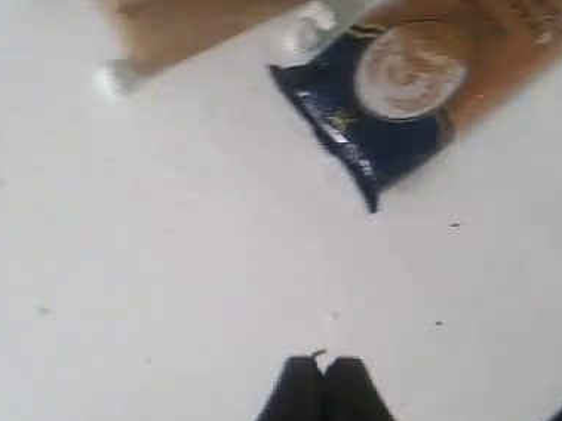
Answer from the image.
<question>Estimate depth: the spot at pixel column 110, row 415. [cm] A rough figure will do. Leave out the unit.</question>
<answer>38</answer>
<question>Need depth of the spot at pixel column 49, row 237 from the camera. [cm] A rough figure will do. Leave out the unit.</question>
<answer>40</answer>
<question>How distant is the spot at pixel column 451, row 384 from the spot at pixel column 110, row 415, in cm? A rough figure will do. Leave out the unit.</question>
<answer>18</answer>
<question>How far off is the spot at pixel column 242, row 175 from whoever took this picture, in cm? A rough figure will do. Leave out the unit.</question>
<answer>42</answer>
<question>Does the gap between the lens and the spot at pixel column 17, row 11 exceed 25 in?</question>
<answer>No</answer>
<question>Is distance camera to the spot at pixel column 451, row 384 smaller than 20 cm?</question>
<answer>No</answer>
